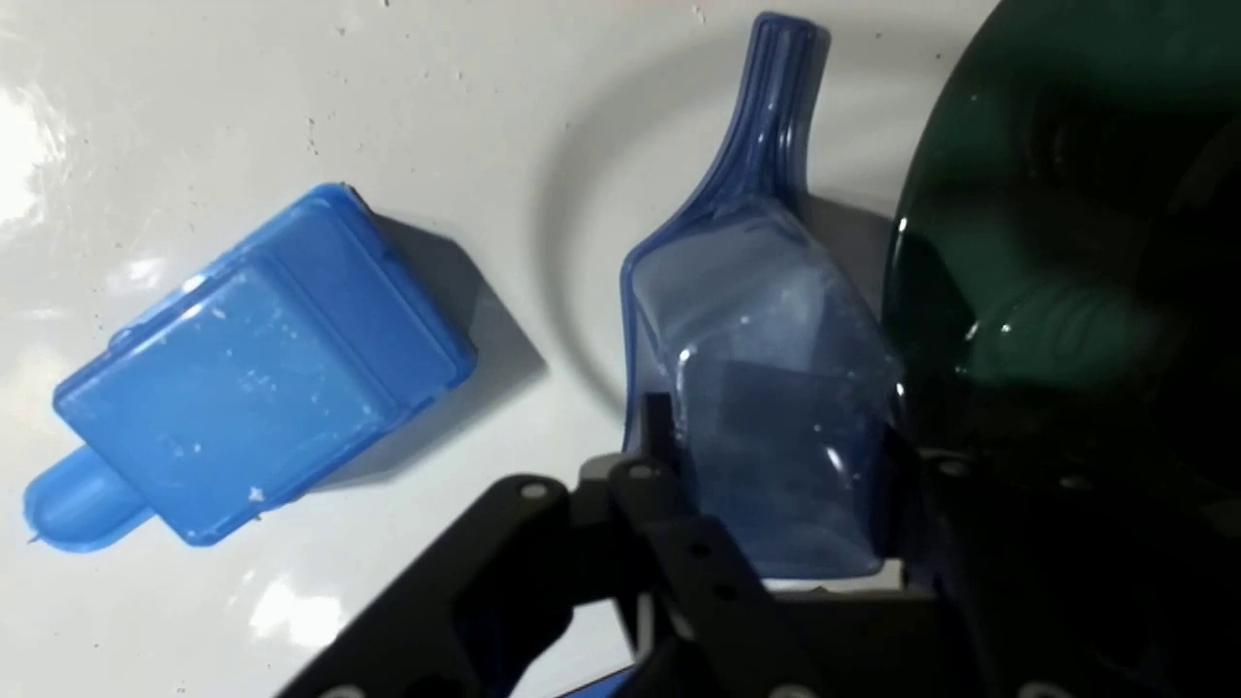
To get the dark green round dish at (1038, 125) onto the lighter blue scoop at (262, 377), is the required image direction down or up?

Down.

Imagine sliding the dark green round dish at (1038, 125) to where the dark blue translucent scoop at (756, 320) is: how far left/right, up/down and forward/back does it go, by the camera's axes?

81 mm to the left, 53 mm down, 37 mm back.

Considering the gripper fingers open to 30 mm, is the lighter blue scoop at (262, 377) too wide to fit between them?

Yes.

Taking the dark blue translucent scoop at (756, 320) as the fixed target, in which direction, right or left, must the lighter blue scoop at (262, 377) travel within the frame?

Right.

